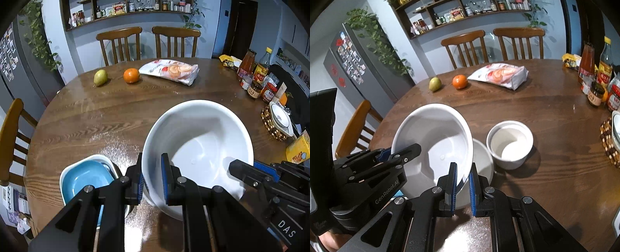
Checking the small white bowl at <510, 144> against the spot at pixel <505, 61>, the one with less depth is the small white bowl at <510, 144>.
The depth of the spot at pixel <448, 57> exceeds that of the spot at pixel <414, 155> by 115.3 cm.
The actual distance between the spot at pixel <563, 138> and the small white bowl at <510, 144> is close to 13.9 cm.
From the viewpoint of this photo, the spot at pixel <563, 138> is 22.0 cm away.
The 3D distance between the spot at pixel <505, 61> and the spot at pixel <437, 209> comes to 64.8 cm.
